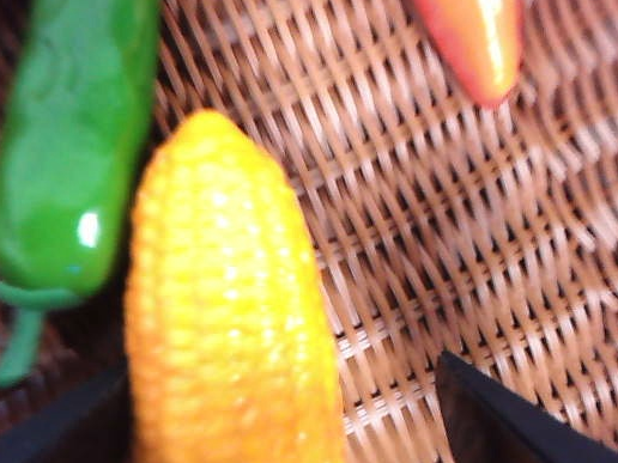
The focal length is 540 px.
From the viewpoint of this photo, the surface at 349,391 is 0.150 m away.
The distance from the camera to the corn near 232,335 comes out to 0.103 m.
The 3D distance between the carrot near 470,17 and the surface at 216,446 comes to 0.118 m.
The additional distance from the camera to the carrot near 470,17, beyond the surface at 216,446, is 0.039 m.
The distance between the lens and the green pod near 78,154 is 0.117 m.
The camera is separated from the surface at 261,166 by 0.115 m.
